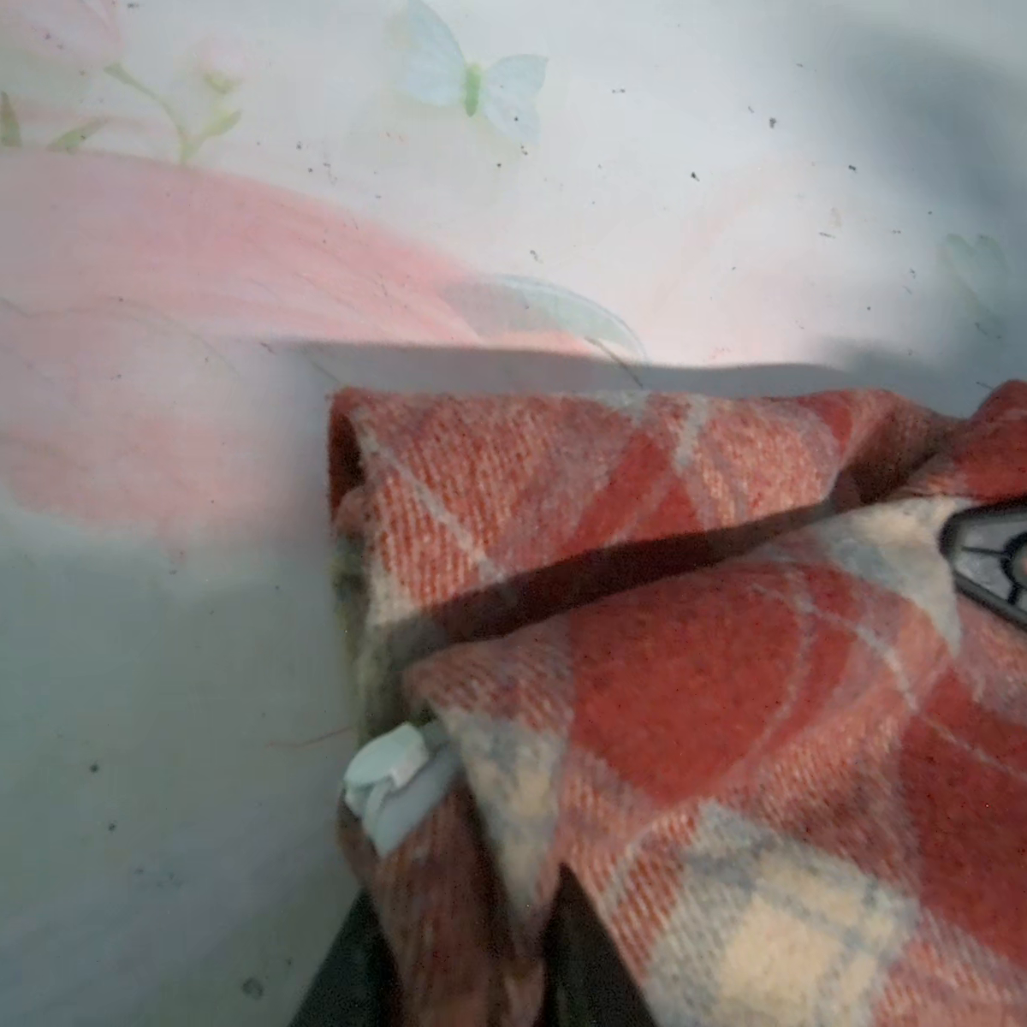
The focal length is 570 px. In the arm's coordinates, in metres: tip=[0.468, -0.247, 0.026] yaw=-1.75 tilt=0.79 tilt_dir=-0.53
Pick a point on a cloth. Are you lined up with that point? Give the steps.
Cloth: at (861, 815)
Where the gripper would land if lowered vertically: (461, 893)
Offset right in the picture ≈ 0.070 m
Offset up in the picture ≈ 0.010 m
Picture right, in the arm's axes = (cos(yaw), sin(yaw)) = (cos(-1.75), sin(-1.75)) = (-0.178, -0.984)
Picture up, in the arm's axes = (-sin(yaw), cos(yaw)) = (0.984, -0.178)
Move = offset right × picture right + offset up × picture up = 0.070 × (-0.178, -0.984) + 0.010 × (0.984, -0.178) = (-0.003, -0.071) m
New position = tip + move = (0.468, -0.247) + (-0.003, -0.071) = (0.465, -0.318) m
Distance to move = √((-0.003)² + (-0.071)²) = 0.071 m
Lined up (within 0.02 m)? 0.071 ≥ 0.02, so no
